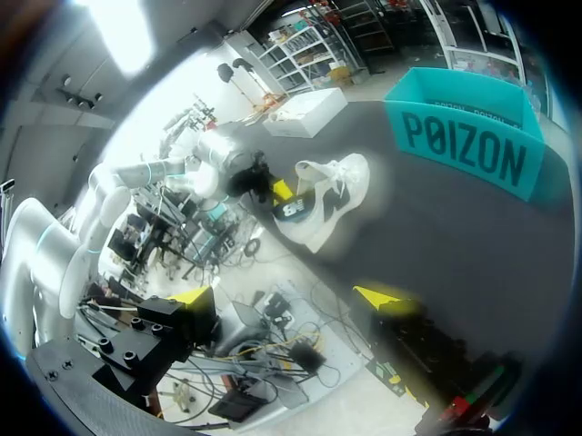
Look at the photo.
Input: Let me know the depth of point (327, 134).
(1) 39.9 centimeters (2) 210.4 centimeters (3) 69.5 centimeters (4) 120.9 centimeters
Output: 3
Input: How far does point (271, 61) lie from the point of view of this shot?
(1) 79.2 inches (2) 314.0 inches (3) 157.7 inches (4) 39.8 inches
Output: 3
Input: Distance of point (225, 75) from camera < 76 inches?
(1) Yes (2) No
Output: 2
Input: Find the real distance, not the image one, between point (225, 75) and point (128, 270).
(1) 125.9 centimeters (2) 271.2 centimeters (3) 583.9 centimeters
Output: 3
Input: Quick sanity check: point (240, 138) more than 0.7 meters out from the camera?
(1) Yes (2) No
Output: 1
